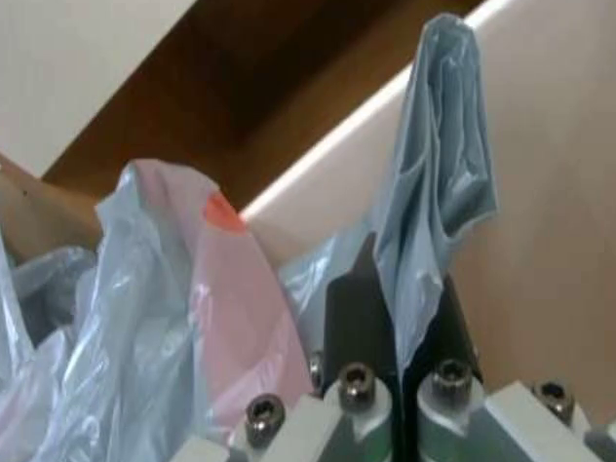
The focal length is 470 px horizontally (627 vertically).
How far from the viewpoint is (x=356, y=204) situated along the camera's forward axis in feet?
0.68

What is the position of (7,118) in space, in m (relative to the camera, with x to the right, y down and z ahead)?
(-0.238, -0.068, 0.397)

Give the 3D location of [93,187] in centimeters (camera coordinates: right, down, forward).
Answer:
(-20.4, -3.1, 47.3)

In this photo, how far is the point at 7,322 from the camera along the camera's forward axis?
626 millimetres

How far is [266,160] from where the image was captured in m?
0.60

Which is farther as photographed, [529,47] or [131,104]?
[131,104]

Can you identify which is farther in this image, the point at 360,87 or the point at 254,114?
the point at 254,114

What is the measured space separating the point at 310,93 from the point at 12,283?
432 millimetres

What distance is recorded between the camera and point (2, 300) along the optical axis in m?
0.64

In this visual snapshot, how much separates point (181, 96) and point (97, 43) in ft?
0.88

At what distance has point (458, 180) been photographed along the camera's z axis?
11.5cm

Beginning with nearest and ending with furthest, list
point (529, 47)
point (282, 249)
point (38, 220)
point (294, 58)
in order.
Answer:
point (529, 47), point (282, 249), point (294, 58), point (38, 220)

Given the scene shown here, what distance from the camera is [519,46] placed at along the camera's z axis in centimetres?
16.9

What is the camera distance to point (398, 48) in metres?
0.51

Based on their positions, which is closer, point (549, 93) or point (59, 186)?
point (549, 93)

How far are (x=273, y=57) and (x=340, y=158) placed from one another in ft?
1.73

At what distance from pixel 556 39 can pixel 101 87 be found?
330 millimetres

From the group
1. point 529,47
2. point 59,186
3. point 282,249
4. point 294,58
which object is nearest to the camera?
point 529,47

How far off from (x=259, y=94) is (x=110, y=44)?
13.15 inches

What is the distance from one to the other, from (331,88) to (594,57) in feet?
1.35

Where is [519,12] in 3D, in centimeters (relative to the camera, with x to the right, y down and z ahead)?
(7.5, -5.8, 16.2)

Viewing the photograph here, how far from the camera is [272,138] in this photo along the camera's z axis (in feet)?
2.01

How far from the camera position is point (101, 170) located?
0.49m
